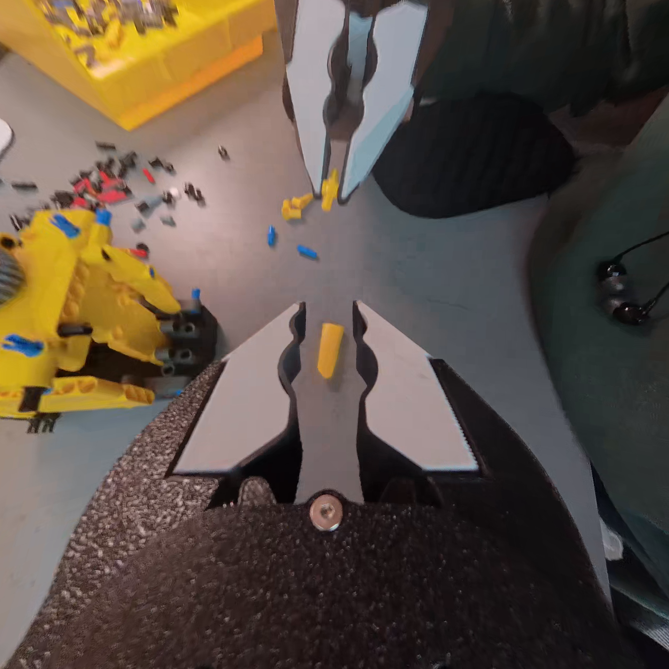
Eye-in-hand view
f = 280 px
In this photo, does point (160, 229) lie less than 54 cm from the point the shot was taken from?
Yep
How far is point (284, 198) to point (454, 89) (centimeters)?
19.2 cm
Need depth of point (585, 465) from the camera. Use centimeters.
17.5 cm
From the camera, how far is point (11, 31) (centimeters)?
25.8 cm
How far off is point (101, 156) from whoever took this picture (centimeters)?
25.9 cm
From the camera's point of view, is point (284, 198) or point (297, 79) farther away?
Point (284, 198)
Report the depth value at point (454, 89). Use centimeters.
26.4 cm
